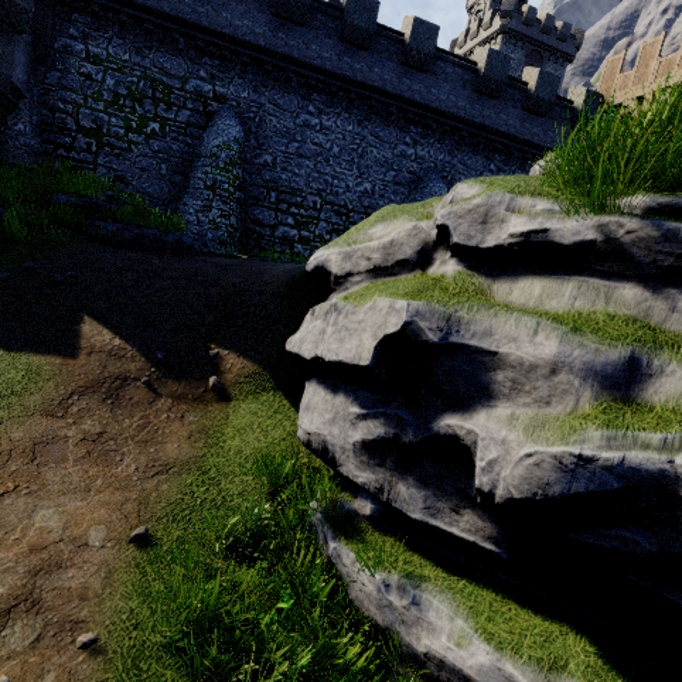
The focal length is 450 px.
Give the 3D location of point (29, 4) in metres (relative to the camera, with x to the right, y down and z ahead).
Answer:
(-10.12, -10.85, 14.05)

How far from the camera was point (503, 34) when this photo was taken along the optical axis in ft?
182

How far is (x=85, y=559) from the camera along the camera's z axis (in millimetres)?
5391

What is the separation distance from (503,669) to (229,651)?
2.99 m

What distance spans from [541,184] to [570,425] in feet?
9.50

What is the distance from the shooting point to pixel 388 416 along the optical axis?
5589mm

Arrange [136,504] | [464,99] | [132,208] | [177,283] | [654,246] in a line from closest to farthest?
[654,246] < [136,504] < [177,283] < [132,208] < [464,99]

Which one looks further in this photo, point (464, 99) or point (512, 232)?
point (464, 99)

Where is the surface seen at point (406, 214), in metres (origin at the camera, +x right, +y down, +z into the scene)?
(0.90, -1.81, 6.70)

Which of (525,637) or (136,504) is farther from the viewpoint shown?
(136,504)

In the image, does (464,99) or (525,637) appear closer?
(525,637)

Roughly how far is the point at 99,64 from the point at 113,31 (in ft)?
4.50

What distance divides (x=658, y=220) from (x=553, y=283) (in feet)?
3.39

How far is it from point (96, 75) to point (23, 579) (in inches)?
764

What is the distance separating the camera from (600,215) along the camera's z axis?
16.3 ft

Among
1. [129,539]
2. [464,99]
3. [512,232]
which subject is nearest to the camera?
[512,232]

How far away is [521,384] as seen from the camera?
467 cm

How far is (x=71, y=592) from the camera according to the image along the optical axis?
196 inches

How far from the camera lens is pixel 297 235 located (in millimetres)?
21579

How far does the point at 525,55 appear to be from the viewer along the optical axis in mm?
57058

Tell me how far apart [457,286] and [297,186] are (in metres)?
17.1

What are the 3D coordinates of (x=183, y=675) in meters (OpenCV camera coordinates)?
(-1.74, 3.67, 4.70)

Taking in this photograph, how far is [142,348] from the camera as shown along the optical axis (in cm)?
954
